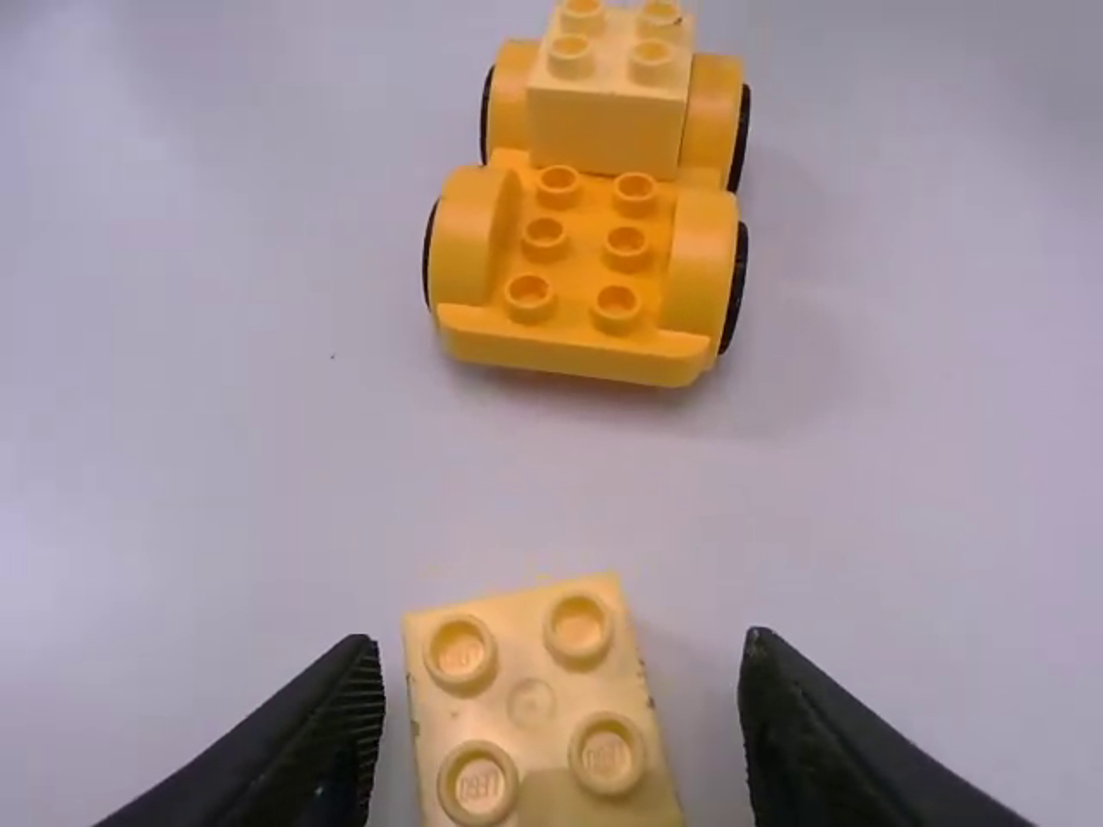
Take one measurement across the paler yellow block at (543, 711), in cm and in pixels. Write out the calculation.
Actual span ≈ 3.1 cm
Edges: (412, 725), (650, 700)
Apparent span = √((650 - 412)² + (725 - 700)²) = 239 px
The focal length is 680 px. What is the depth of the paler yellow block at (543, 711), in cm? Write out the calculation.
Distance from the camera = focal length × actual span / apparent span = 680 × 3.1 / 239 = 8.8 cm
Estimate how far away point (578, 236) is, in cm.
13.4
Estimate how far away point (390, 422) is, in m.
0.137
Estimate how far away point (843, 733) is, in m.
0.064
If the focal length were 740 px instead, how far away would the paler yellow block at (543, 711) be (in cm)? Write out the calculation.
Distance from the camera = focal length × actual span / apparent span = 740 × 3.1 / 239 = 9.6 cm
